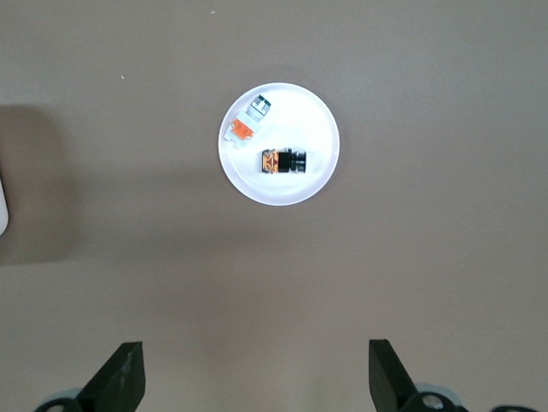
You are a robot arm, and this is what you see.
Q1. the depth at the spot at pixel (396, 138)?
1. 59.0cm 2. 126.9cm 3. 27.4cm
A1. 1

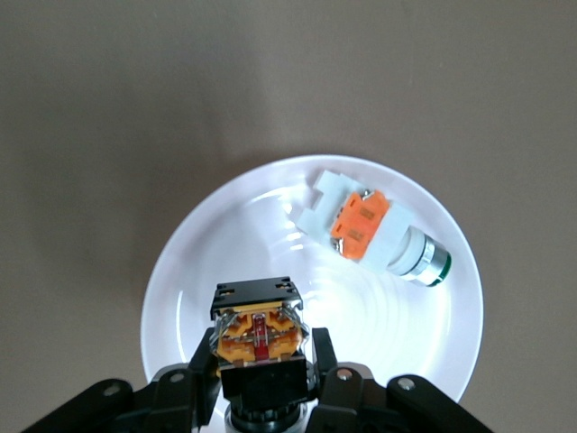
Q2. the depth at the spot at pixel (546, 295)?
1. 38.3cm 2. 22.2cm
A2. 2

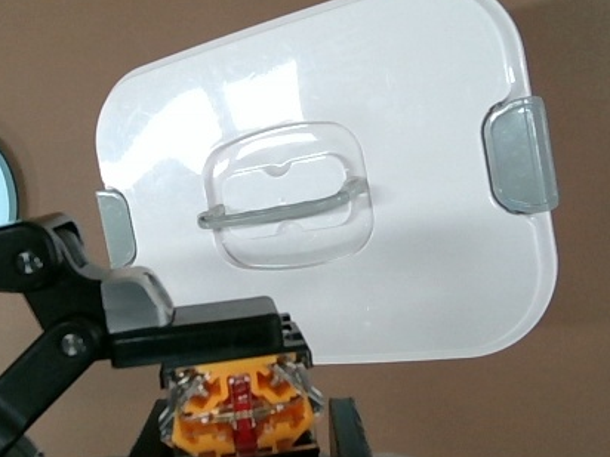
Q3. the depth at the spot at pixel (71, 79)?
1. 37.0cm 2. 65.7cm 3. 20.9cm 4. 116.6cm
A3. 2

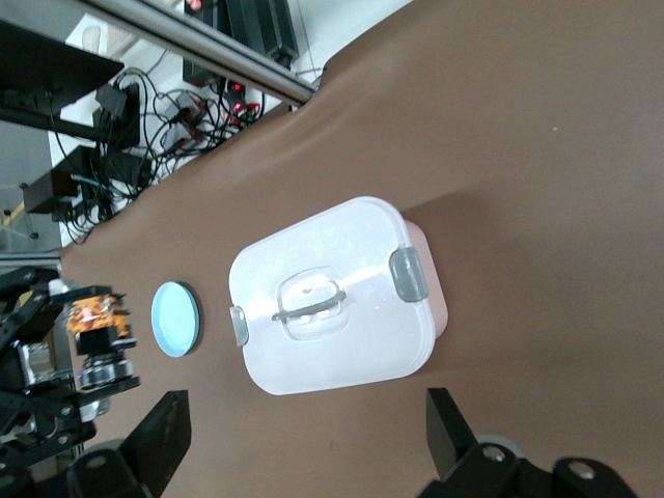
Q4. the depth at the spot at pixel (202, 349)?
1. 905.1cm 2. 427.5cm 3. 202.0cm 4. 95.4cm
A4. 4

